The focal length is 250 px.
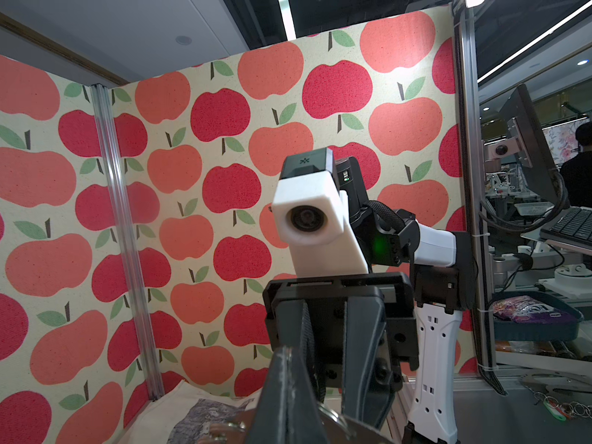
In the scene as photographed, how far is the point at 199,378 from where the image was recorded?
83.4 cm

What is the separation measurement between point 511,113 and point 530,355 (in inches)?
24.01

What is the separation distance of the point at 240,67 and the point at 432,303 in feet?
2.35

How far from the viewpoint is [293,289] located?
18.0cm

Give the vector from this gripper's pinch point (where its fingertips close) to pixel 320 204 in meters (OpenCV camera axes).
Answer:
(0.016, -0.057, 0.031)

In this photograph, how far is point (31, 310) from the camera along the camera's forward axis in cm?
54.1

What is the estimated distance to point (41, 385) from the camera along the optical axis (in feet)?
1.78

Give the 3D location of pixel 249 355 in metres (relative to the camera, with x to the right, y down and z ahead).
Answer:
(-0.151, 0.403, 0.803)

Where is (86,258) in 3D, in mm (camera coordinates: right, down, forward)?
(-589, 97, 677)

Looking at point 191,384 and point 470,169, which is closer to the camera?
point 470,169

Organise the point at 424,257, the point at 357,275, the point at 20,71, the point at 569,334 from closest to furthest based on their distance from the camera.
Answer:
the point at 357,275
the point at 424,257
the point at 20,71
the point at 569,334

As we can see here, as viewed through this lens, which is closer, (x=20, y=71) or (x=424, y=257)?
(x=424, y=257)

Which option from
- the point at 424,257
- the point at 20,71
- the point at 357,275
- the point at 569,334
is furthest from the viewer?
the point at 569,334

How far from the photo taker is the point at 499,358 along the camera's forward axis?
0.73 metres

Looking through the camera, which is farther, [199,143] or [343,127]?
[199,143]

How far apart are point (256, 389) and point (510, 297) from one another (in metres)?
0.86

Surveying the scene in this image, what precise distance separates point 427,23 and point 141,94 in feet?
2.71

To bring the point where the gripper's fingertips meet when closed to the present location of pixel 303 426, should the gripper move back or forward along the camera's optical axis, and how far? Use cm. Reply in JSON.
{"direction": "back", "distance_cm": 3.4}

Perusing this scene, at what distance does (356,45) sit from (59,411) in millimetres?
1116

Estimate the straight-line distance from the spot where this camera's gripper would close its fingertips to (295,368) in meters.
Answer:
0.02

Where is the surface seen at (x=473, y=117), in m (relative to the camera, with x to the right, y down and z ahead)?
(0.438, -0.242, 0.626)

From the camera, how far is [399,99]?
2.180 ft

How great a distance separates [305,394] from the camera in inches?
2.77

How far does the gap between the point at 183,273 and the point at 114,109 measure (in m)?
0.53

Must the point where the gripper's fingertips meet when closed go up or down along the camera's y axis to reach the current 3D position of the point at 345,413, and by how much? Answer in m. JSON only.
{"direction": "down", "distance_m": 0.029}

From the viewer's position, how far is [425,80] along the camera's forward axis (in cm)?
65.3

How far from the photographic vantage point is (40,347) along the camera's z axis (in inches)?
21.65
